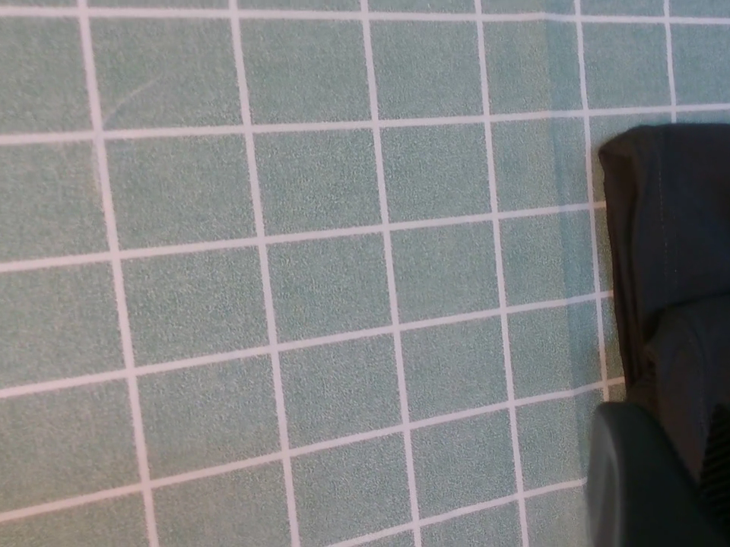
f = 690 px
Prompt: What's the range from the camera to pixel (626, 322)?
Response: ~29.6 cm

Prompt: Estimate the distance from the camera to pixel (447, 205).
Response: ~26.9 cm

Prompt: the depth at pixel (366, 346)?
Response: ~26.1 cm

Prompt: What distance separates pixel (104, 430) from the camera?
Response: ~23.4 cm

Prompt: quick q: pixel (242, 509) under 18 cm from the cam? Return a boolean.
Response: false

Prompt: the depth at pixel (79, 506)?
Response: ~23.2 cm

Prompt: What is the depth value of pixel (345, 93)?
Response: ~25.5 cm

